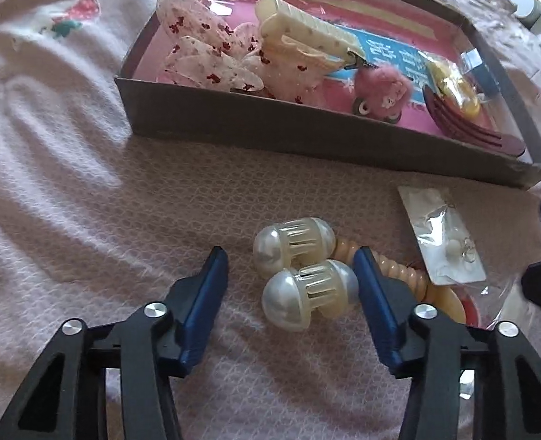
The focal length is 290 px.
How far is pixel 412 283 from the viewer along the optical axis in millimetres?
123

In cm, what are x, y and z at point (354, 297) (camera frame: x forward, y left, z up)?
(10.4, -3.1, -2.9)

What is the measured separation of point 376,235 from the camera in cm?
14.1

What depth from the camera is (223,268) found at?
0.112 meters

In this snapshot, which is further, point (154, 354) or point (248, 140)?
point (248, 140)

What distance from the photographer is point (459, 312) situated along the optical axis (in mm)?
110

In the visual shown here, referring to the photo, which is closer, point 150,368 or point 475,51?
point 150,368

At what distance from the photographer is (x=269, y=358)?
10.7cm

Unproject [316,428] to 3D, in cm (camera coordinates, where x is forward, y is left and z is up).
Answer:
(9.7, -1.7, -8.6)

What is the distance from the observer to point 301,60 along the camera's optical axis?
0.481ft

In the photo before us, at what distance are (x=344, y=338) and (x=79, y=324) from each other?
101mm

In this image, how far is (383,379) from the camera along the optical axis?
0.112 meters

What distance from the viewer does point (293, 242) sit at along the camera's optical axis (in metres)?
0.108

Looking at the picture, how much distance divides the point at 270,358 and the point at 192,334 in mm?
42

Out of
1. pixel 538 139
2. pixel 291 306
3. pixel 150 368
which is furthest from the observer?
pixel 538 139

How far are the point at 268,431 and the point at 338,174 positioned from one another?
5.01 inches

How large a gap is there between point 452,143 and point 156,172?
0.498 ft

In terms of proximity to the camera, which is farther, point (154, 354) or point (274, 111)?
point (274, 111)

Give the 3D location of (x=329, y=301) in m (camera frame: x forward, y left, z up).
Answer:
(0.100, -0.020, -0.029)

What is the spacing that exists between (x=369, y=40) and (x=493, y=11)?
526 millimetres

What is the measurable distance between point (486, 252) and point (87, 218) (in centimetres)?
22.0

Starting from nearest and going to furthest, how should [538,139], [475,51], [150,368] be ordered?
[150,368]
[538,139]
[475,51]

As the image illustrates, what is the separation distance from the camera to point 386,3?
0.239 meters
